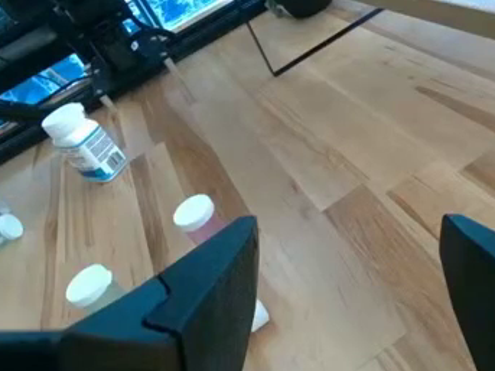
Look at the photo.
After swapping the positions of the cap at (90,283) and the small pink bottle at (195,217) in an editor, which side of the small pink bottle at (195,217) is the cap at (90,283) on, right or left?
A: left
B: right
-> B
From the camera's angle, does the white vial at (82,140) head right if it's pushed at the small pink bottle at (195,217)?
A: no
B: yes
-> B
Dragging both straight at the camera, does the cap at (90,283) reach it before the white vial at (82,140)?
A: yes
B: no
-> A
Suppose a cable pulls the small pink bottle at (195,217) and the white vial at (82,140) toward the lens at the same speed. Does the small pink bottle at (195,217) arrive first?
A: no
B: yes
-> B
